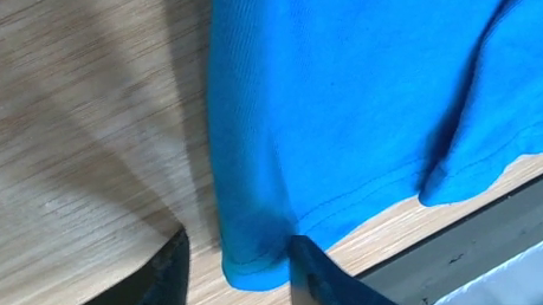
Distance from the end of the fingers to the blue cloth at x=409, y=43, please. (Unit: centimeters) Round it. Answer: around 8 centimeters
